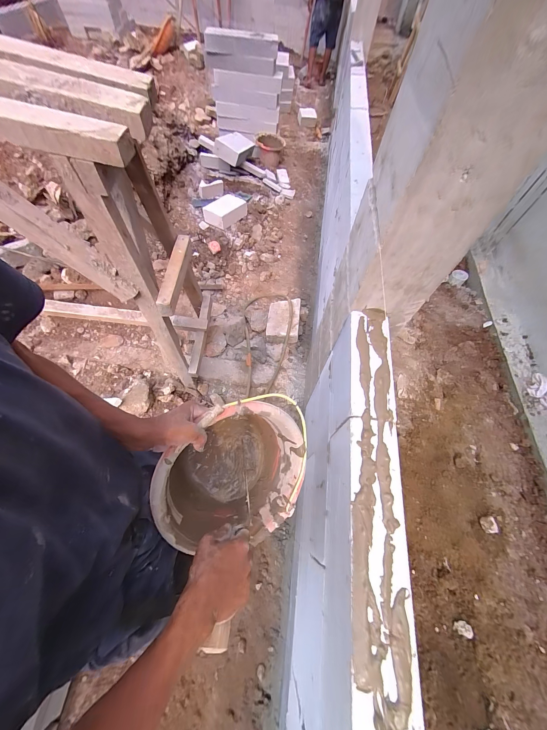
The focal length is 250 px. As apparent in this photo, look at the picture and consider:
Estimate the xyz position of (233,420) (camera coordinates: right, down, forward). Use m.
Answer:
(-0.098, 0.137, 0.626)

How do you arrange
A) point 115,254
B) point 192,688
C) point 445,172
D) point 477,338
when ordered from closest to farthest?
point 445,172
point 115,254
point 192,688
point 477,338

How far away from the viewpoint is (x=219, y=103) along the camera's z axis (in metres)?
2.056

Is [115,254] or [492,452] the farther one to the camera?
[492,452]

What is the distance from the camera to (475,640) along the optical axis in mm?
952

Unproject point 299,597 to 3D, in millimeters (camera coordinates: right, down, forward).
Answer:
(85, 746, 817)

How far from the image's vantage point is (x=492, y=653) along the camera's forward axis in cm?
93.3

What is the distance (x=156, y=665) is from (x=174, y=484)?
31.2 cm

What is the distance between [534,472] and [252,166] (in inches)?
102.66

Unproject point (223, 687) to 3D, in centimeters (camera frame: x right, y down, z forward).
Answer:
(-16.9, 109.8, 86.6)

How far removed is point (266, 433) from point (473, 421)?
1296 millimetres

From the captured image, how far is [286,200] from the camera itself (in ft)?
6.731

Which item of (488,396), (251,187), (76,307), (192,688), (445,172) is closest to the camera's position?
(445,172)

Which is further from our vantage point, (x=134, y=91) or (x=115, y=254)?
(x=115, y=254)

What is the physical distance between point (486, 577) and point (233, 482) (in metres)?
1.227

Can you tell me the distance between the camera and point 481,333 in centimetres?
158.0

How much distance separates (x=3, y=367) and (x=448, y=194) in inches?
23.95

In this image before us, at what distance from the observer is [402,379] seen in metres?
1.414

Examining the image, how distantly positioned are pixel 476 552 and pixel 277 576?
850 millimetres

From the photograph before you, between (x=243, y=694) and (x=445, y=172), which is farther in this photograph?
(x=243, y=694)

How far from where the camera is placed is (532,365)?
4.718ft

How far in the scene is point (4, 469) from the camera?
0.176 meters

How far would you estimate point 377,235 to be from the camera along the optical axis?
544mm
